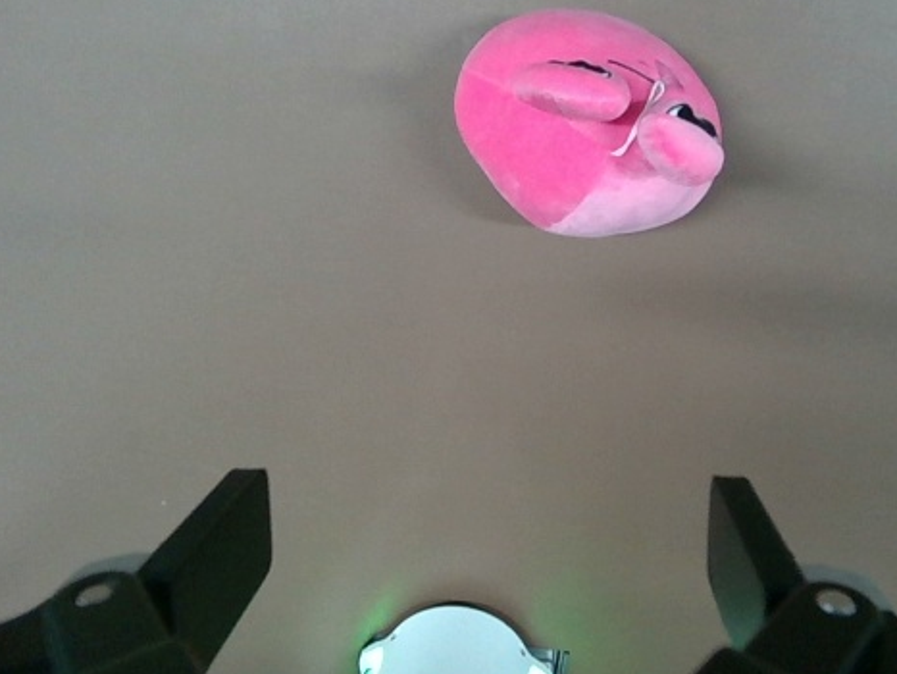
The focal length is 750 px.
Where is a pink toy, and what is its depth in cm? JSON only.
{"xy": [589, 122], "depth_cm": 42.8}
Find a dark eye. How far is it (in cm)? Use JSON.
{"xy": [682, 112], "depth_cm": 41.7}
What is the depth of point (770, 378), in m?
0.616
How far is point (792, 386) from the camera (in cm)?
61.7
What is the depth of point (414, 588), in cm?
68.5
